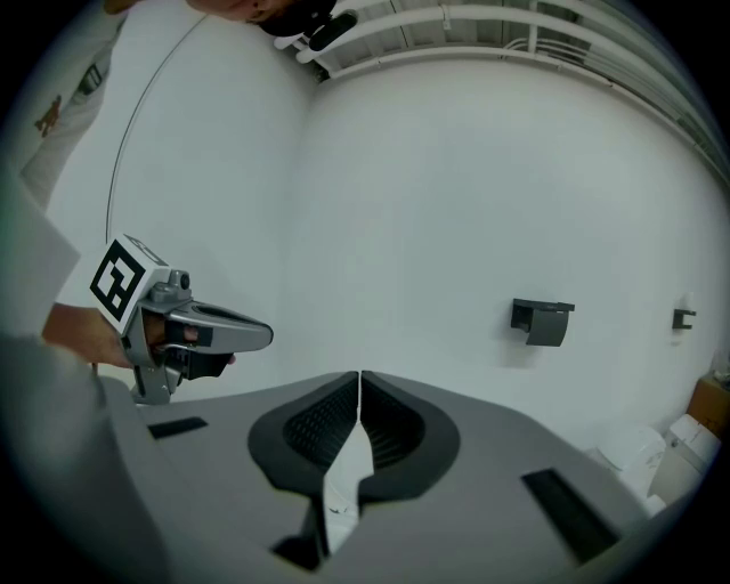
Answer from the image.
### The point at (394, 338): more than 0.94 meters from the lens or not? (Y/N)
N

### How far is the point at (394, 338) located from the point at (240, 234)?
I get 0.77 meters.

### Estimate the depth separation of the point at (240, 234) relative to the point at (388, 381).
Around 0.54 meters deeper.

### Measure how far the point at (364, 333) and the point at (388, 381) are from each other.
Around 0.59 meters, point to point.

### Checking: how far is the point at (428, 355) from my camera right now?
Somewhere near 0.57 meters.

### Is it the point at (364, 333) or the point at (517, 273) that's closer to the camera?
That's the point at (517, 273).

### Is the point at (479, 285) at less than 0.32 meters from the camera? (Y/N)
N

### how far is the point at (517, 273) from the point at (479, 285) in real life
About 0.14 meters.

